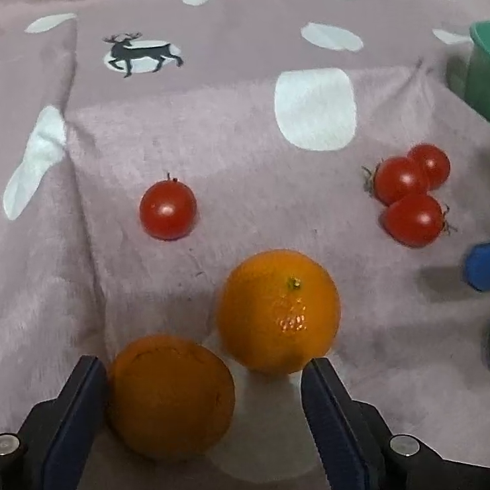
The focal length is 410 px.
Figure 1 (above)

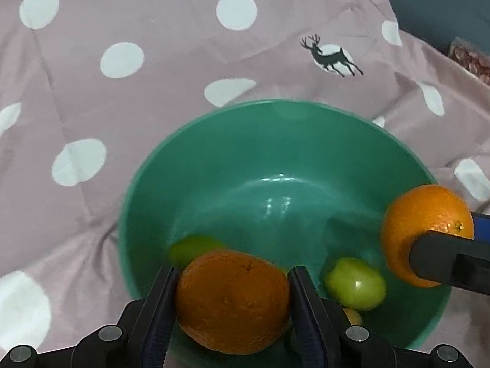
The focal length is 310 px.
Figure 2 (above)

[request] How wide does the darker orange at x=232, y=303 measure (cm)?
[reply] 4.0
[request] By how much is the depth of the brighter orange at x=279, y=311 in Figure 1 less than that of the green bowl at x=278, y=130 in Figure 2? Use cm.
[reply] 11.8
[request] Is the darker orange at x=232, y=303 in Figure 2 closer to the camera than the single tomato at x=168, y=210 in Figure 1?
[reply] Yes
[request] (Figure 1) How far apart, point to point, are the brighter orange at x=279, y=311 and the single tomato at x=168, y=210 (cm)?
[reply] 8.0
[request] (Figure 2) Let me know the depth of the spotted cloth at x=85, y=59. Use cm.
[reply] 41.0
